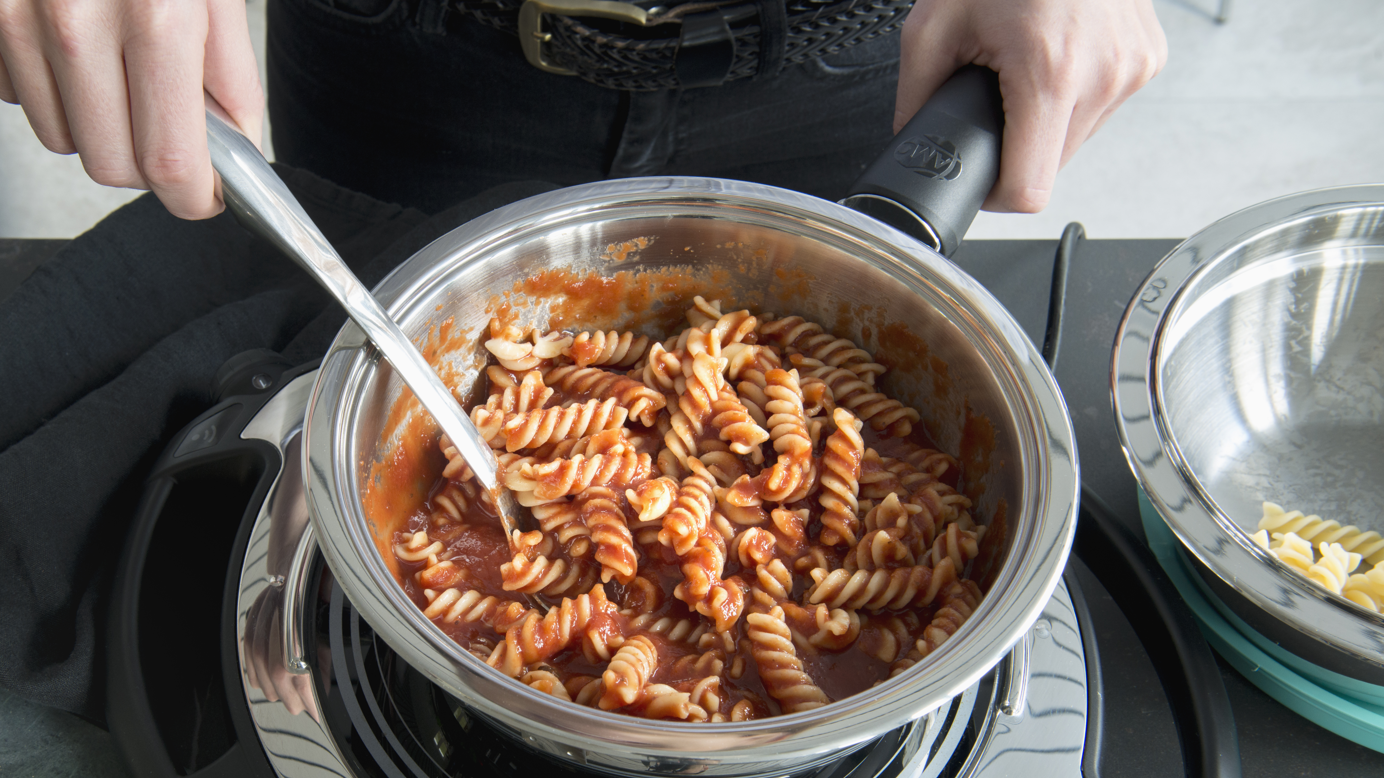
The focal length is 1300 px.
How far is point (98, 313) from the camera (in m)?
0.556
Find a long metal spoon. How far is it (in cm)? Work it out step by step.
Position in the image: (342, 282)
Edge pixels: (204, 105), (543, 605)
Span in the image = sqrt((543 - 204)^2 + (605 - 105)^2) = 604 px
True span: about 19.0 cm
Depth = focal length * true span / span in the image = 1300 * 19.0 / 604 = 40.9 cm
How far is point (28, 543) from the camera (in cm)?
47.9
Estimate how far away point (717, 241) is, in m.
0.465
